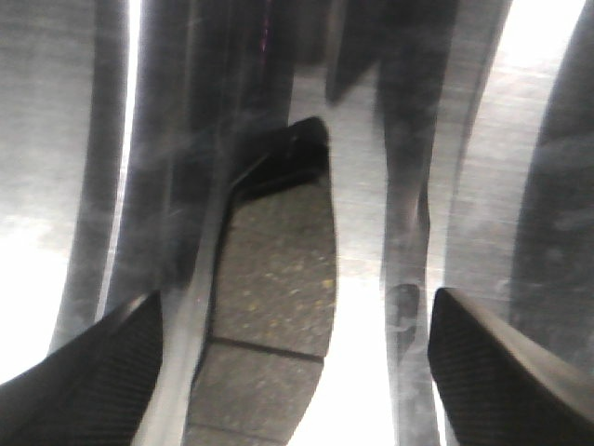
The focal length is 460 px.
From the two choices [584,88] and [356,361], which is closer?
[584,88]

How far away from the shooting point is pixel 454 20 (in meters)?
0.114

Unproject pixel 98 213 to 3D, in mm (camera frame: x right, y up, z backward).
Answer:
(-56, 3, -129)

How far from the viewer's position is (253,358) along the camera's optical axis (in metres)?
0.131

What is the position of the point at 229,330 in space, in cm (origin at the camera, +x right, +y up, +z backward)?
(-1.9, -2.9, -12.7)

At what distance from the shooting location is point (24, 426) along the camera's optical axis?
6.2cm

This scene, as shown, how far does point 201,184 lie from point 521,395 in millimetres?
89

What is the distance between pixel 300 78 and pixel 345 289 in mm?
63

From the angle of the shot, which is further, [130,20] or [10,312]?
[10,312]

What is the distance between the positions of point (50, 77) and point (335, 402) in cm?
13.0

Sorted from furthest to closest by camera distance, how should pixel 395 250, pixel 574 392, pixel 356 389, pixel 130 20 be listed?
pixel 356 389 → pixel 395 250 → pixel 130 20 → pixel 574 392

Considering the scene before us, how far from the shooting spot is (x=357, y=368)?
0.504 feet

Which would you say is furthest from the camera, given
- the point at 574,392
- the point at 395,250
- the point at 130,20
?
the point at 395,250

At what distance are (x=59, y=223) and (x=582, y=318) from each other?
16.1 centimetres

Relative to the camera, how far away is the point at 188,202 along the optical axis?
128mm

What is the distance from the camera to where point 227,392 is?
13.6cm

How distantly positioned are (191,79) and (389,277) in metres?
0.080

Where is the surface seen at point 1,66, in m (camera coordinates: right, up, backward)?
(-0.074, 0.039, -0.114)

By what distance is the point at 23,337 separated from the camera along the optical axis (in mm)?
144

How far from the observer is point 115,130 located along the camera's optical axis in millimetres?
121

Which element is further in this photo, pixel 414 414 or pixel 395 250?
pixel 414 414

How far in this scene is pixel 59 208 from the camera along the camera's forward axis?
128 mm

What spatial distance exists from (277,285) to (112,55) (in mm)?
72
